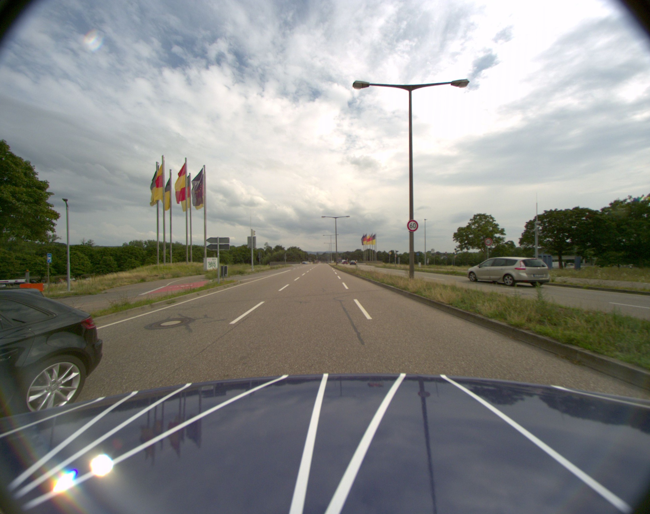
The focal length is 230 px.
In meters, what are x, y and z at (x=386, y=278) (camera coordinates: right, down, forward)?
(3.32, 1.06, 12.60)

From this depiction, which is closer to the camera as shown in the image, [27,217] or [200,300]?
[200,300]

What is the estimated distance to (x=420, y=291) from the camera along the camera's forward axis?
8602 millimetres

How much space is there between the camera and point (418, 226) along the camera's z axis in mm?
11190

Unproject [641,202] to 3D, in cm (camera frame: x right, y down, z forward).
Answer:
(4915, -891, 3563)

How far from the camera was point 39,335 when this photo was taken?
7.76 feet

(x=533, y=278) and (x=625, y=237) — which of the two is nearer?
(x=533, y=278)

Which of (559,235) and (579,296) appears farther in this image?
(559,235)

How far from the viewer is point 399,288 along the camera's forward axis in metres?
9.86

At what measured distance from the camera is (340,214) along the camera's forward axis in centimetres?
4585

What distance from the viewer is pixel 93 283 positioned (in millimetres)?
19779

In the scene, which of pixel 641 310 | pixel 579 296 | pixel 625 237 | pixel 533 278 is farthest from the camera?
pixel 625 237

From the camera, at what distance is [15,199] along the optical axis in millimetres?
15644

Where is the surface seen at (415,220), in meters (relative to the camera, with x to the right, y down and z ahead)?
(4.36, -1.90, 11.18)

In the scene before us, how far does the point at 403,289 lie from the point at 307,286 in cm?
616

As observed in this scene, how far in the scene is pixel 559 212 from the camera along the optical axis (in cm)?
3786

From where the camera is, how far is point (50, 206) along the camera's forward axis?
18038mm

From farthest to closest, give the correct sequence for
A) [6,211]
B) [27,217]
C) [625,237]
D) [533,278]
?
1. [625,237]
2. [6,211]
3. [27,217]
4. [533,278]

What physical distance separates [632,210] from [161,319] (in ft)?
207

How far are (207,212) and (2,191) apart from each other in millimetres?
31909

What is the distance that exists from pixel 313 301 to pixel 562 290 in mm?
11564

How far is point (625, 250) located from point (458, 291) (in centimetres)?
5470

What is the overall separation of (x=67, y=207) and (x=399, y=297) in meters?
22.9
